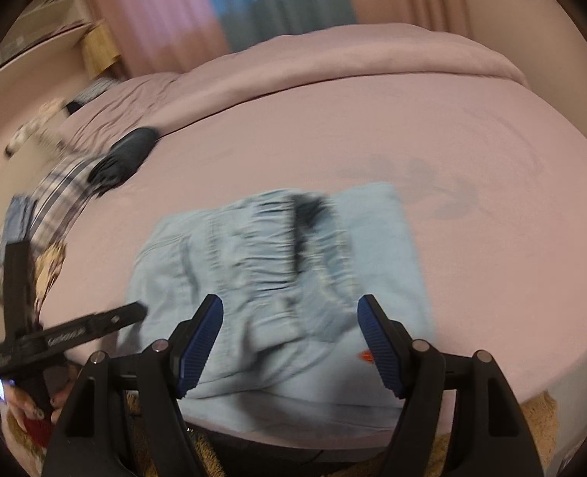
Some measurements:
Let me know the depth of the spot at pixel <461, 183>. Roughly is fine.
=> 20 cm.
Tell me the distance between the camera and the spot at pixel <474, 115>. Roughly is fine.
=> 27 cm.
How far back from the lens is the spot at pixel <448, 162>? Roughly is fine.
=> 22 cm.
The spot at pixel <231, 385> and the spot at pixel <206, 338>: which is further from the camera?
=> The spot at pixel <231, 385>.
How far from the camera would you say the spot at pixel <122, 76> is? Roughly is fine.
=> 112 cm.
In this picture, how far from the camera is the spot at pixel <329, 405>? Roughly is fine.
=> 12 cm.
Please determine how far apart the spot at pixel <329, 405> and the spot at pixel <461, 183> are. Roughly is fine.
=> 24 cm.
